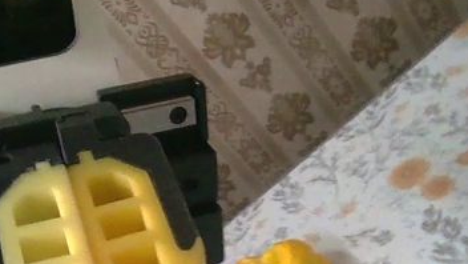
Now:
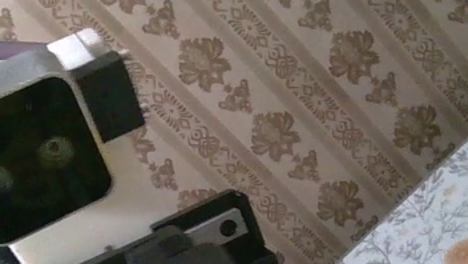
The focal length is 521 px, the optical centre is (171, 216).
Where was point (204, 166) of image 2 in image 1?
[151, 66]
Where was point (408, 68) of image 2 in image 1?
out of view
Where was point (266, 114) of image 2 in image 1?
[221, 13]
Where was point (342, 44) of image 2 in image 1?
out of view
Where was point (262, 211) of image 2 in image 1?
[210, 120]
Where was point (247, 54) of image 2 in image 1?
out of view
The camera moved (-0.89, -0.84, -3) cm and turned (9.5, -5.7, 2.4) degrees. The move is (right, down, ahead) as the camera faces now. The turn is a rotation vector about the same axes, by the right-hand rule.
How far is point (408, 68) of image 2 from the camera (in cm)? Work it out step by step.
Same point in image 1: out of view, so can't triangulate
Estimated depth ≈ 68.1 cm
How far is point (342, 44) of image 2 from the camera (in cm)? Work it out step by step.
Same point in image 1: out of view, so can't triangulate
Estimated depth ≈ 66.4 cm
